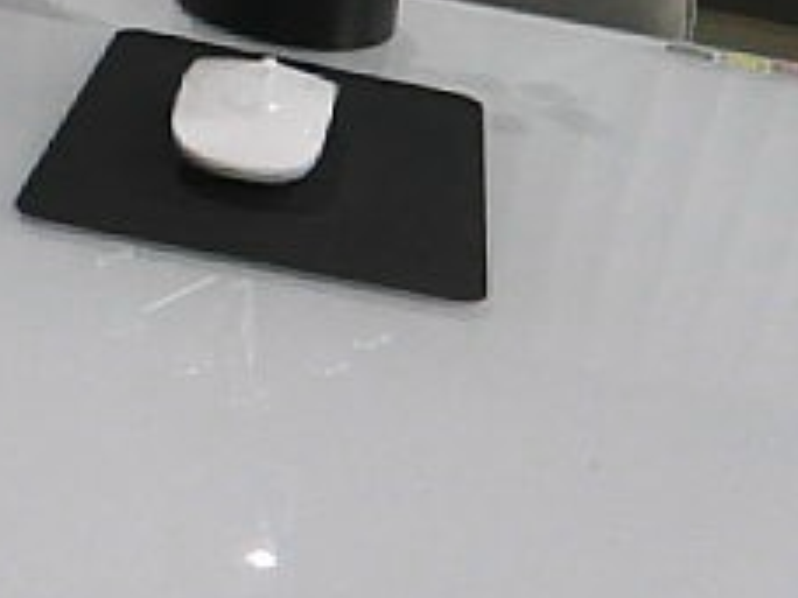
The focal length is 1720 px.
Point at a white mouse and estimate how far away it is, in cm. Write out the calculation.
Location: (250, 110)
Opposite edges: (180, 97), (325, 139)
Apparent size = sqrt((325 - 180)**2 + (139 - 97)**2) = 151 px
Physical size ~ 5.7 cm
Depth = focal length * physical size / apparent size = 1720 * 5.7 / 151 = 64.9 cm
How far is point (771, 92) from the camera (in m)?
0.863
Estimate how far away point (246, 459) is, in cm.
47.2
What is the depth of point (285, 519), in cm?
45.0
